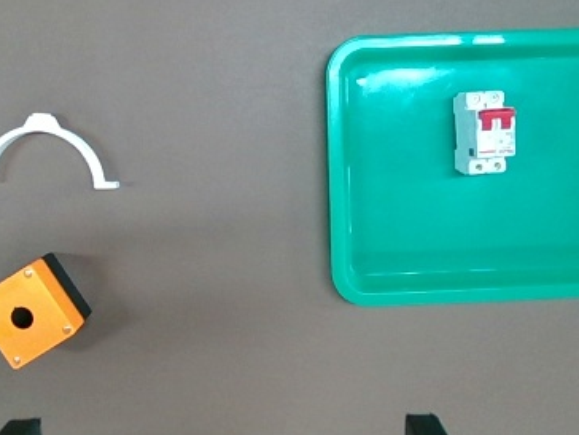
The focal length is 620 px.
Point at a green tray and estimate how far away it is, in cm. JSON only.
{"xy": [388, 233], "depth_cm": 63.3}
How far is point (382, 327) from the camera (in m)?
0.645
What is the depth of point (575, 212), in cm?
63.0
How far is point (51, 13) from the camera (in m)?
0.603
